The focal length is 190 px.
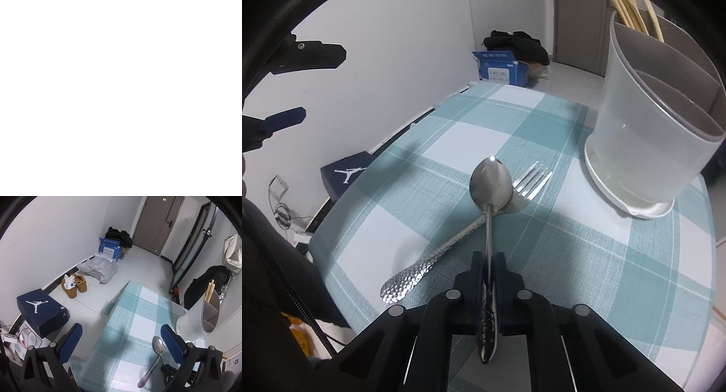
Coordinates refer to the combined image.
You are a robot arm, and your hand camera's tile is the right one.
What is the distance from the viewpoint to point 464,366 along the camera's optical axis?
0.087 metres

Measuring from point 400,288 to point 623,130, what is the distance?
7.84 inches

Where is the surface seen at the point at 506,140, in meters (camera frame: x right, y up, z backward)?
(0.017, 0.073, -0.188)

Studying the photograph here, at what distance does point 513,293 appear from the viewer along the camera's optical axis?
8.2cm

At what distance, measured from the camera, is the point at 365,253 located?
13.1 cm

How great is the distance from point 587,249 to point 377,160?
0.237m

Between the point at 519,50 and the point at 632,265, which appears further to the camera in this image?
the point at 519,50

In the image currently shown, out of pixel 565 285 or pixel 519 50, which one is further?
pixel 519 50

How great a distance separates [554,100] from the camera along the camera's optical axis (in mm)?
235

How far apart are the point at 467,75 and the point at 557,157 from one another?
1.196m

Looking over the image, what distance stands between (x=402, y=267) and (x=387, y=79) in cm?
92.0

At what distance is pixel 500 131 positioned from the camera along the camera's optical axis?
0.649 ft

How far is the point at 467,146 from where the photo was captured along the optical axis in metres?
0.187

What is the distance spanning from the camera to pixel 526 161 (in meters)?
0.170

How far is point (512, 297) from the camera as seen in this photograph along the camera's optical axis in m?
0.078

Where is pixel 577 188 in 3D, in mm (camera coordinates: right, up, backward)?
(78, 19, -151)

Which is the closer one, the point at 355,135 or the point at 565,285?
the point at 565,285

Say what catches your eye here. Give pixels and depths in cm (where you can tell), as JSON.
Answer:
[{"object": "fork", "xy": [530, 186], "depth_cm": 15.5}, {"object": "translucent divided holder", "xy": [650, 135]}, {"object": "teal checked tablecloth", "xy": [453, 141], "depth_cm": 19.3}, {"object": "steel spoon", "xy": [491, 184], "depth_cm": 14.5}]
